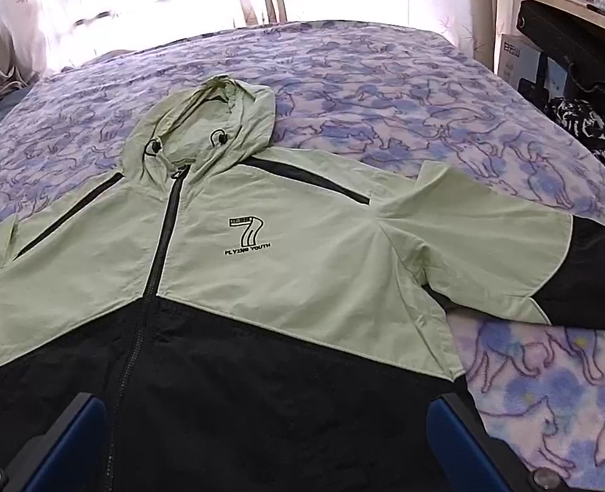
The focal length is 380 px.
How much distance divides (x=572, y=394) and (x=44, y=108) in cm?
125.4

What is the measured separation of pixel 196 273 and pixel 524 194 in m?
0.444

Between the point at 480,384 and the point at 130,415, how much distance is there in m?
0.285

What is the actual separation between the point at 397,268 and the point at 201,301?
7.44 inches

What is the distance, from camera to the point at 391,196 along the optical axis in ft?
1.503

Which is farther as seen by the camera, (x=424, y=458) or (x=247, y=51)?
(x=247, y=51)

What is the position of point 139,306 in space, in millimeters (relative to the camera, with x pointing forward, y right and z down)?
(349, -161, 58)

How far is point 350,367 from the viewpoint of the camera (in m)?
0.286

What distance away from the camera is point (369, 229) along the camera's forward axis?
1.257 ft

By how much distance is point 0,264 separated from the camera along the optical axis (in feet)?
1.326

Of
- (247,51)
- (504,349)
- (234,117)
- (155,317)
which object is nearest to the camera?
(504,349)

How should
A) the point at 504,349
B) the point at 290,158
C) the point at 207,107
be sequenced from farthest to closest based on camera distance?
the point at 207,107 → the point at 290,158 → the point at 504,349

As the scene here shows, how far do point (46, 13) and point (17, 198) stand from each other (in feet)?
3.500

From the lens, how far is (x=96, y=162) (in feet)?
1.955

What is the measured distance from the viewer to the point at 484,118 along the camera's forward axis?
605 millimetres

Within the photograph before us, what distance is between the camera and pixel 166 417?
0.830ft

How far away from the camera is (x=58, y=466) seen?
6.7 cm

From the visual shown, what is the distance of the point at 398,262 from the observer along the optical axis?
360mm

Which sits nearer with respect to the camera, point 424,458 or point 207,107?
point 424,458

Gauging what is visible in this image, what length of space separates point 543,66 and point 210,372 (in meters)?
1.309

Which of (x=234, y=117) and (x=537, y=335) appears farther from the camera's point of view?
(x=234, y=117)

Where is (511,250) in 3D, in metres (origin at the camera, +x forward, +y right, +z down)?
(0.382, 0.234, 0.000)

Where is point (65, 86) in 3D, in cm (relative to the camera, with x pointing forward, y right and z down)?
(97.4, -73.6, -53.6)
